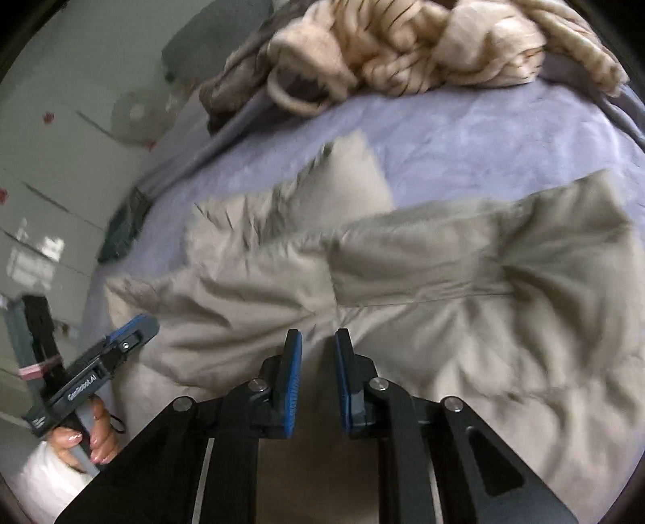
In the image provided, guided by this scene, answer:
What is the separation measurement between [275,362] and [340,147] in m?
0.13

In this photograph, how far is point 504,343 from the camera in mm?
98

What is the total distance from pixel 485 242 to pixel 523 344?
0.06 metres

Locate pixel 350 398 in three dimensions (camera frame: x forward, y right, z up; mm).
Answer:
(69, 11, -38)

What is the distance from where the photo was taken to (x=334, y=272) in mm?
141

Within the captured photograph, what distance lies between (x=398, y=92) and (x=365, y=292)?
309mm

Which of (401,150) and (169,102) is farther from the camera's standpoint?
(169,102)

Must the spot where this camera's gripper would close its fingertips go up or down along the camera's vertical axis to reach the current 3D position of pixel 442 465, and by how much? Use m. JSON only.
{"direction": "down", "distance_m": 0.017}

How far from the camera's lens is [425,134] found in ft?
0.68

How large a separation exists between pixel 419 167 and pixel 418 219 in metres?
0.11

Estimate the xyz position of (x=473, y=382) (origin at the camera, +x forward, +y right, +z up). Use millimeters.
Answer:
(94, 77, -52)

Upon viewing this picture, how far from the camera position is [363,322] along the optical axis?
137mm

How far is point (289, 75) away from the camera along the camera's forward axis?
0.898ft

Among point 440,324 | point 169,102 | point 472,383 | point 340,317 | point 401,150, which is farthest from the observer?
point 169,102

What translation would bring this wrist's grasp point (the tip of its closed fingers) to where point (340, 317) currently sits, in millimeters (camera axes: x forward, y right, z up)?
(14, 13, 12)

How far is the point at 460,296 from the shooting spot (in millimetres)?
123

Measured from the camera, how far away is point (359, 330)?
0.14 m

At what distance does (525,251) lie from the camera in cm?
9.7

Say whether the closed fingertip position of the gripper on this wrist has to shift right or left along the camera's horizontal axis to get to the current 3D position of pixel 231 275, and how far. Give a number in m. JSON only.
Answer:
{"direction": "left", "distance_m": 0.055}

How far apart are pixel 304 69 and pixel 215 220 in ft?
0.76

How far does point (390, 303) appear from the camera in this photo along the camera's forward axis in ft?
0.45

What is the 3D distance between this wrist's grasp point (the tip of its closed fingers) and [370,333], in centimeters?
2.9

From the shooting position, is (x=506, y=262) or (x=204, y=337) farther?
(x=204, y=337)

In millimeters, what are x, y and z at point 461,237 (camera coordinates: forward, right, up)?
(114, 77, 20)

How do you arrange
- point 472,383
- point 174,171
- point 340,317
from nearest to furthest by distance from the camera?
point 472,383 < point 340,317 < point 174,171

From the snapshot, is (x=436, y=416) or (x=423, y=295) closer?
(x=436, y=416)

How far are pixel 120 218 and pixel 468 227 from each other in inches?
41.47
